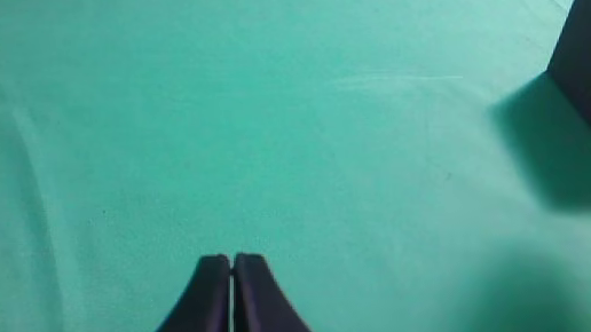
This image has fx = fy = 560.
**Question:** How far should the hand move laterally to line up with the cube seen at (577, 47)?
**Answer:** Close to 21.2 cm to the right.

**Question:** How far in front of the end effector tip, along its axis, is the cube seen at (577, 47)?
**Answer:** The cube seen at (577, 47) is 24.8 cm ahead.

